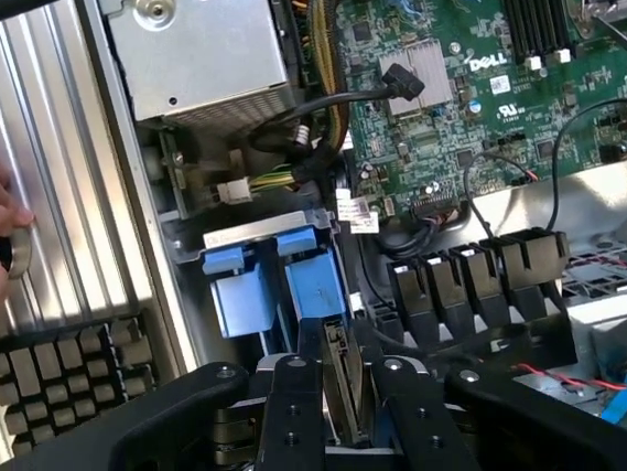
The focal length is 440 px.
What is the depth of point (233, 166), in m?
0.296
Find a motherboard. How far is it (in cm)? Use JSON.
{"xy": [520, 34], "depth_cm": 30.5}
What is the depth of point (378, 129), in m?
0.317
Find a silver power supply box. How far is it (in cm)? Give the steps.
Pixel: (187, 13)
Opposite edges: (117, 58), (275, 23)
Span in pixels = sqrt((275 - 117)**2 + (58 - 23)**2) = 162 px
True span ~ 6.4 cm
Depth = focal length * true span / span in pixels = 440 * 6.4 / 162 = 17.4 cm
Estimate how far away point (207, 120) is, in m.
0.208
